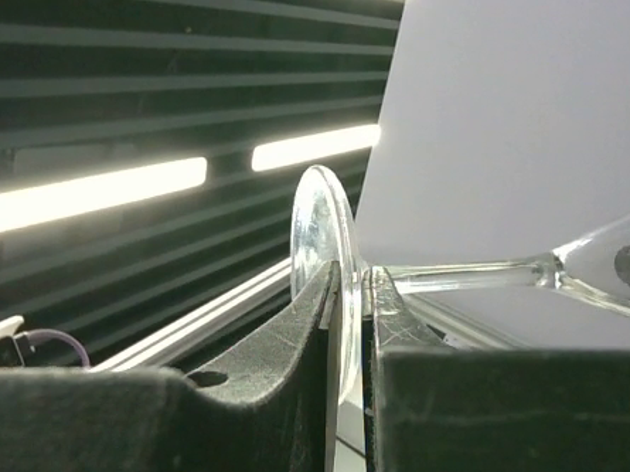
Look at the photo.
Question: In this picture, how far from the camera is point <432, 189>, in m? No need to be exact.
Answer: 0.88

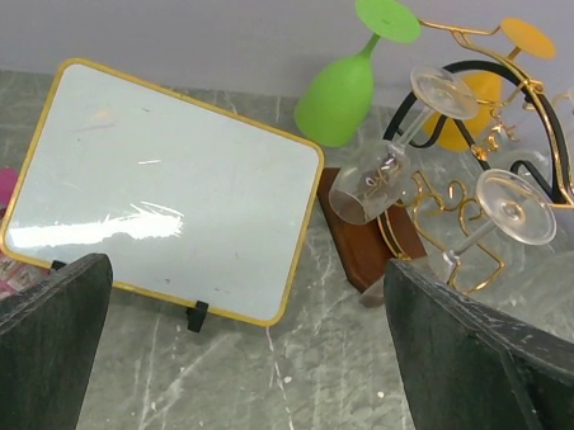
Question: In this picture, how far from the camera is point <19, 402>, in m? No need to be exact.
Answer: 0.09

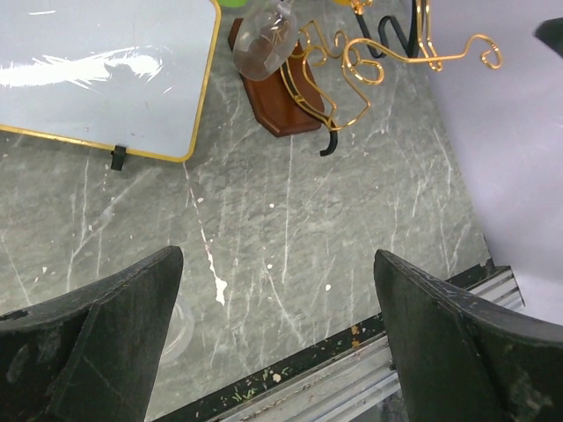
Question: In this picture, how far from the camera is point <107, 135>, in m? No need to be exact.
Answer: 0.42

